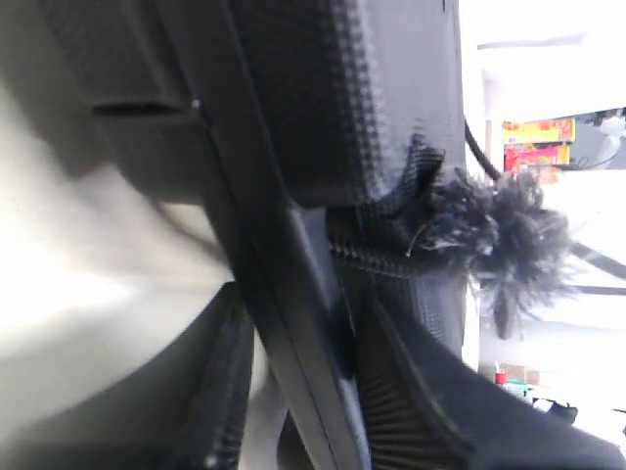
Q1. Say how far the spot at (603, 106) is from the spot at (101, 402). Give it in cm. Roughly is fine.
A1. 99 centimetres

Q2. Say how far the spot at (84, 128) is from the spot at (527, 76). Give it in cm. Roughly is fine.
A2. 94 centimetres

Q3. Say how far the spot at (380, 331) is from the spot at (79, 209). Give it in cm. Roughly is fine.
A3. 7 centimetres

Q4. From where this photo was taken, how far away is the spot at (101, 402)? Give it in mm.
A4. 120 millimetres

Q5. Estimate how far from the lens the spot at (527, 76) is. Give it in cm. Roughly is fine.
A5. 91 centimetres

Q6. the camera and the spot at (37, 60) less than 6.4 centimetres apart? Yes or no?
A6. No

